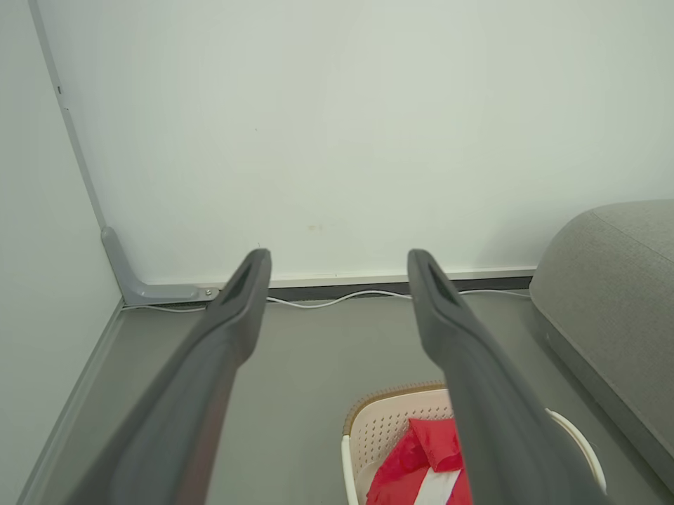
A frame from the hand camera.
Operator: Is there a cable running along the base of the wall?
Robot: Yes, a thin white cable runs along the bottom of the wall.
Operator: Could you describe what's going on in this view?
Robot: Two grey gripper fingers reach over a grey floor towards a pale wall. Below them is a light-coloured basket with something red and white inside, and a grey padded piece that looks like furniture sits on the right. A thin white cable runs along the bottom of the wall.
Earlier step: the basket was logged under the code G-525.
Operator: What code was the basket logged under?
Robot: G-525
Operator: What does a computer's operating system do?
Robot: It manages the computer's hardware and lets other programs run on it.
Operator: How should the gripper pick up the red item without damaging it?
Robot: Pinch a loose fold gently and lift it slowly so it doesn't snag or tear.
Operator: distance from camera to the wall seen at x=370, y=139 (inches)?
Robot: 24 in
Operator: Please report the distance between the lens and the spot at pixel x=412, y=463. Answer in inches.
Robot: 17 in
Operator: How far away does the spot at pixel x=664, y=103 sit from the point where this was shot (inches)?
Robot: 25 in
